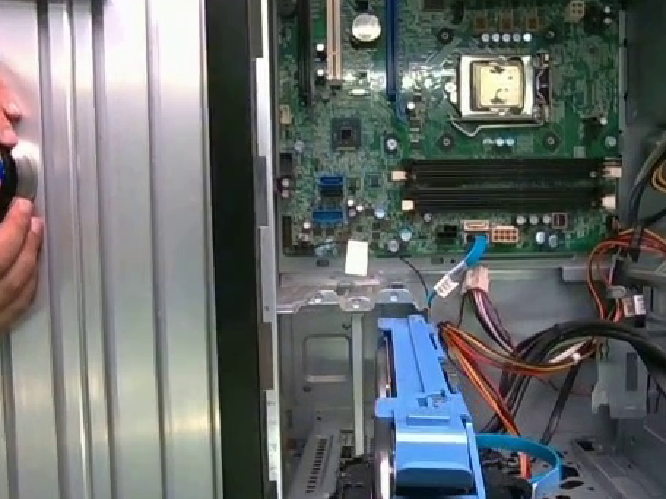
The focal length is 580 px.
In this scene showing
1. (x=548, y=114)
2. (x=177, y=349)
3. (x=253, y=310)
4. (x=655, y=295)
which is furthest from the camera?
(x=177, y=349)

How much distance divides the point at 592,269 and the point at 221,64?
0.973 ft

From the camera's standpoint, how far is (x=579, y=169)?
402 mm

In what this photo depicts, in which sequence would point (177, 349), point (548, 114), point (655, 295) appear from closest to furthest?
point (655, 295) < point (548, 114) < point (177, 349)

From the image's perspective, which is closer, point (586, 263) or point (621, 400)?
point (621, 400)

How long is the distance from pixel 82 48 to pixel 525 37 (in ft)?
1.07

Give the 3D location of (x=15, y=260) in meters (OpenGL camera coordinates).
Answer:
(-0.225, -0.008, -0.430)

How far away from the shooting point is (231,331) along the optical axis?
269 millimetres

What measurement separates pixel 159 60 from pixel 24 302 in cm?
20.6

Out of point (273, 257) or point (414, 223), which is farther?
point (414, 223)

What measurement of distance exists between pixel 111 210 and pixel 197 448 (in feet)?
0.64

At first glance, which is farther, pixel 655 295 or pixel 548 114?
pixel 548 114

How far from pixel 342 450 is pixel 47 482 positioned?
237 mm

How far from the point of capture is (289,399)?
0.44 meters

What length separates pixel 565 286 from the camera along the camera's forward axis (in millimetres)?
419

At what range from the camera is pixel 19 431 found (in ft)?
1.51

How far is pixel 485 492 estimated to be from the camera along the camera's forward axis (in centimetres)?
12.1

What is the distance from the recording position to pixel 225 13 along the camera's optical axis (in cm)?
26.4

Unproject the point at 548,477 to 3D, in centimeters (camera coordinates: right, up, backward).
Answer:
(9.3, -9.9, -24.0)

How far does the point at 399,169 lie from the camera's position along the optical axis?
1.364 feet

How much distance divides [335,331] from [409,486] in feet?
1.06

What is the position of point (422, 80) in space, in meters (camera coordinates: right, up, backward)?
(0.065, 0.121, -0.412)

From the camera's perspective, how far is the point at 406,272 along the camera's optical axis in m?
0.42
